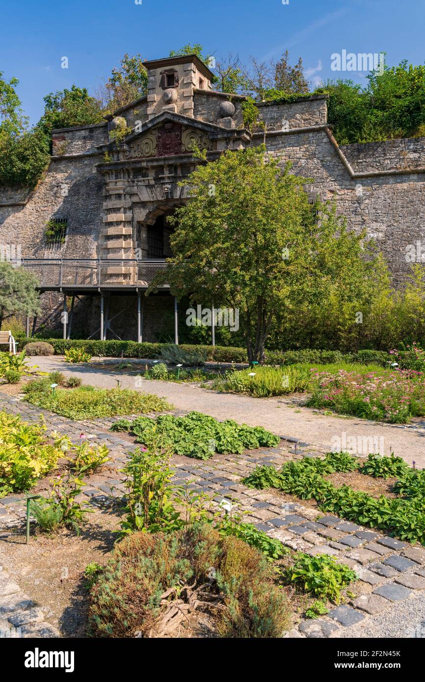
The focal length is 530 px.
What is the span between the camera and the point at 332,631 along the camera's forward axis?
3.00 meters

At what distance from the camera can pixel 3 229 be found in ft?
89.5

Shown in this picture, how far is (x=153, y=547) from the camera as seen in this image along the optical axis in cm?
343

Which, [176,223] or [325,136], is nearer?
[325,136]

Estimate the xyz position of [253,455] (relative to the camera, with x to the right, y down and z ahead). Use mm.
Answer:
(514, 1419, 6586)

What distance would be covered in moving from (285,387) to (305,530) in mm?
7000

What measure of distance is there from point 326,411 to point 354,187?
13989 mm

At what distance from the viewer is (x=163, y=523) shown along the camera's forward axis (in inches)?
158

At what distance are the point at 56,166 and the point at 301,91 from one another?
12355 mm

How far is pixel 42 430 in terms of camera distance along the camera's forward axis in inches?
261

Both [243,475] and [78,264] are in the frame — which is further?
[78,264]

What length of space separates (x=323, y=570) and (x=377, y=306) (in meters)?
13.5

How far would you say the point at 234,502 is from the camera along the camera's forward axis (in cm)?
490

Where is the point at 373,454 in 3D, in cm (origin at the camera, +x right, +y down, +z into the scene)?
(182, 128, 601)

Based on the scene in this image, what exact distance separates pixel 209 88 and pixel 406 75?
8798 mm

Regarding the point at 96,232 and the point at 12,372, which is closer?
the point at 12,372

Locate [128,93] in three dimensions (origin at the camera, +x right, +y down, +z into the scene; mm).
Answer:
(-4601, -13614, 29234)

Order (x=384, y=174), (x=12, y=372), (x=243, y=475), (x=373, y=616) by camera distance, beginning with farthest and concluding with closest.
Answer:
(x=384, y=174), (x=12, y=372), (x=243, y=475), (x=373, y=616)

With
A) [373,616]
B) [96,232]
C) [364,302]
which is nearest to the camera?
[373,616]

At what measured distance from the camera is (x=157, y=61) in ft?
77.5

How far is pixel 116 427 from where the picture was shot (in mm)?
7730

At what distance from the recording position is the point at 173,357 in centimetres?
1630

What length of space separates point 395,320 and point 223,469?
11414 millimetres
